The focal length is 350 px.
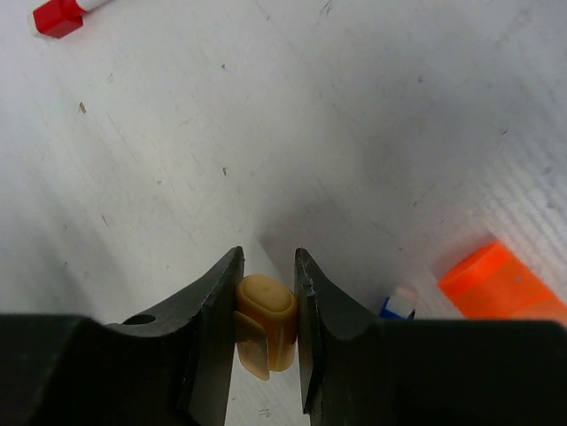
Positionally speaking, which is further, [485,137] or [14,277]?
[14,277]

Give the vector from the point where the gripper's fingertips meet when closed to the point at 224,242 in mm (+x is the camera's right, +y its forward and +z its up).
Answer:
(-23, 25, 4)

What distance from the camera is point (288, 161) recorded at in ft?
0.501

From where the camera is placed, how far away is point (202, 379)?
0.240 ft

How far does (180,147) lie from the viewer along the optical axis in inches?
6.97

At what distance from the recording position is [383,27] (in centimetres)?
12.7

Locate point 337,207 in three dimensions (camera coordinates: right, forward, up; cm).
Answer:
(2.2, 14.7, 0.5)

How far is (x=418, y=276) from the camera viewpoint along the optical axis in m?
0.137

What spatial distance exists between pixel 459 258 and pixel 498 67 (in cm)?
6.7

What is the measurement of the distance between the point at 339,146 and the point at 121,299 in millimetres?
166

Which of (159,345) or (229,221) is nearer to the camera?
(159,345)

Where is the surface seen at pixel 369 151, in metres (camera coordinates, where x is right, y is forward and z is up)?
(0.034, 0.137, 0.026)

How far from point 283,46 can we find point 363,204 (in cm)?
7.4

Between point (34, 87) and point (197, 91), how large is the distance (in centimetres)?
13.0

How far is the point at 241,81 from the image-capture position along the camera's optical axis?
156mm

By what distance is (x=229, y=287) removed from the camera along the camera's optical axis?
0.349ft

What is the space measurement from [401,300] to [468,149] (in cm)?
6.2

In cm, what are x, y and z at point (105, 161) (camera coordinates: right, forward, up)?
(-10.4, 20.2, 3.3)

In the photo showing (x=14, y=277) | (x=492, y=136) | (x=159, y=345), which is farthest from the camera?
(x=14, y=277)

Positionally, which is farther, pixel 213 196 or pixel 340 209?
pixel 213 196

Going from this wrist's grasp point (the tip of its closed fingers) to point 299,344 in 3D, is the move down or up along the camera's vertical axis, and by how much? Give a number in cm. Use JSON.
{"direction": "down", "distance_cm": 2.6}

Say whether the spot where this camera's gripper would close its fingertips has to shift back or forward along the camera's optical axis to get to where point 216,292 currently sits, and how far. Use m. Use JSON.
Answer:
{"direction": "back", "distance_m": 0.055}

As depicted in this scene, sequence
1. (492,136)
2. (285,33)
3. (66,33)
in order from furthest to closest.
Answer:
(66,33) > (285,33) > (492,136)

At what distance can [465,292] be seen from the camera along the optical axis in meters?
0.120

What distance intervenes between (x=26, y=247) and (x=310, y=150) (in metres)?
0.234

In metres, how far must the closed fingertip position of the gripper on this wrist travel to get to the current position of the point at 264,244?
0.016

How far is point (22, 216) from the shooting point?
249 millimetres
